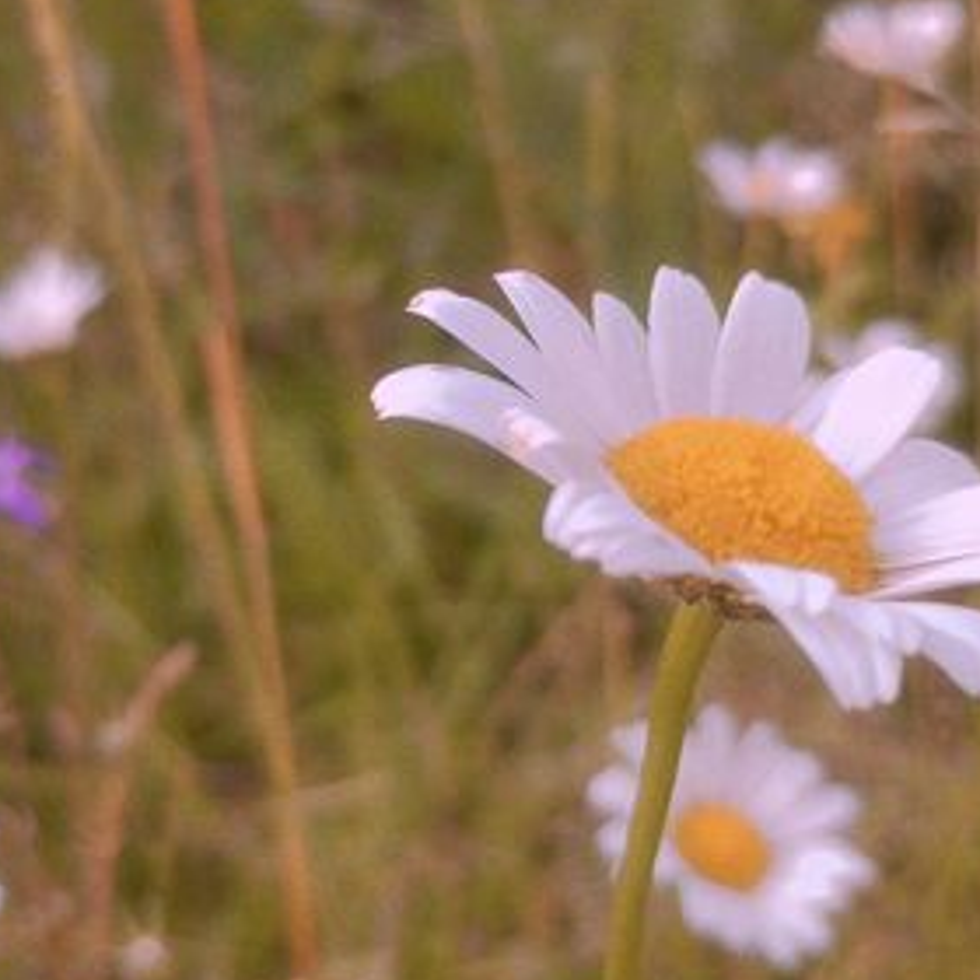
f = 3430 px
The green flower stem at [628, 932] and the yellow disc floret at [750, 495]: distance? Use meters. About 0.03 m
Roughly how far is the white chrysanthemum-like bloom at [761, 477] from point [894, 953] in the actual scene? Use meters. About 0.11 m
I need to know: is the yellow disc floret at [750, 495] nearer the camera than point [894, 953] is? Yes
